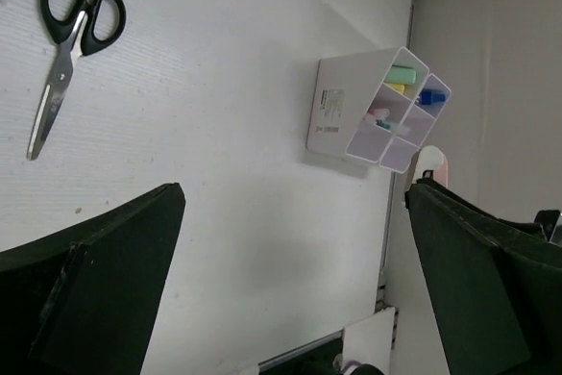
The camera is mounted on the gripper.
1. How far does the scissors sit to either side of the jaws, in cm?
Best guess: 19.1 centimetres to the left.
2. remaining fingertip advance to the scissors, in cm?
I'd say 18.9 centimetres.
